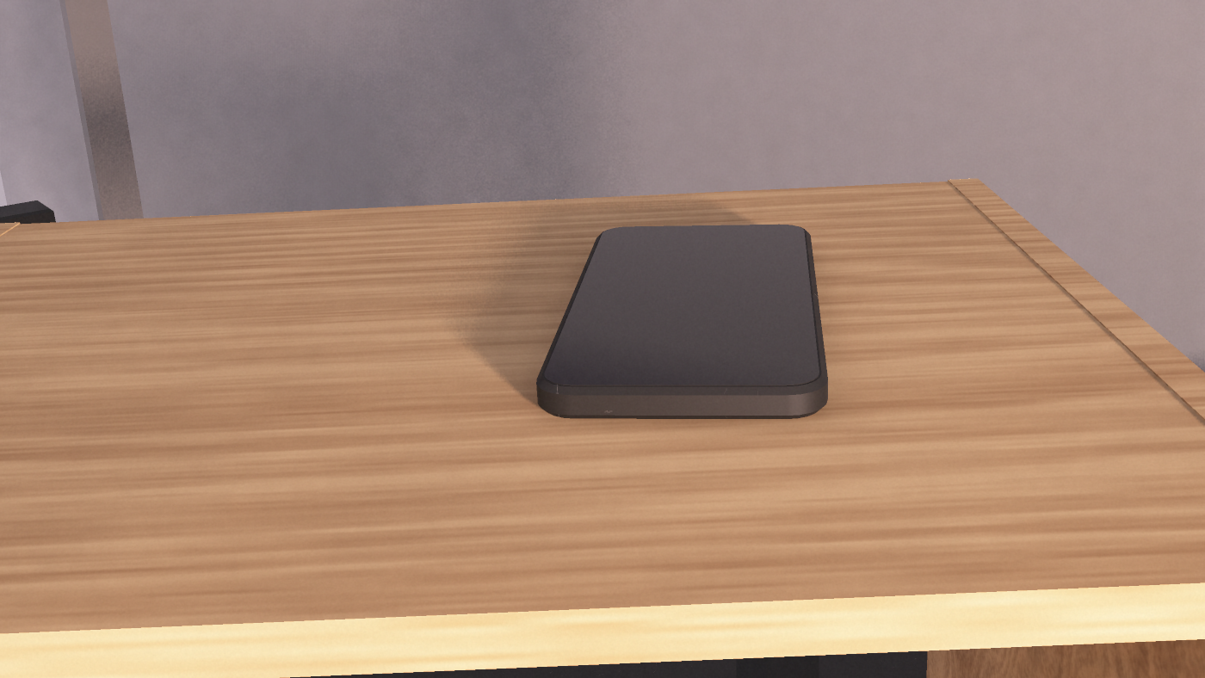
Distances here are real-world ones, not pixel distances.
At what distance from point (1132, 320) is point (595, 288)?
144 millimetres

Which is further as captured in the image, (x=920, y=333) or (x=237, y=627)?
(x=920, y=333)

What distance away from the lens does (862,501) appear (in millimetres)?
264

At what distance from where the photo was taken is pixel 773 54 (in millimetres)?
2977

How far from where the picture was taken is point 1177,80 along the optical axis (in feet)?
8.31

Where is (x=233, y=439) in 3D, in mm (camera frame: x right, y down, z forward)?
(-85, 23, 308)

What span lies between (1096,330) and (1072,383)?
0.127 ft

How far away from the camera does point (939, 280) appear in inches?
15.48

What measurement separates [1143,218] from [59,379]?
2610mm

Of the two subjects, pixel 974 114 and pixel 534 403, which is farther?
pixel 974 114

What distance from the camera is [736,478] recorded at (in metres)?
0.28

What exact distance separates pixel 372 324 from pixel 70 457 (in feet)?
0.33

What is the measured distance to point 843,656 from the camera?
99.51 inches

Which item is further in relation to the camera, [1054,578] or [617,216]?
[617,216]

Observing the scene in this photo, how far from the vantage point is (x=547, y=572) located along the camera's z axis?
0.800 feet

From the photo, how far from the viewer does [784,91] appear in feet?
9.81

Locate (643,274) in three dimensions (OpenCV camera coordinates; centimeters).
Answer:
(1.2, -1.9, 38.5)
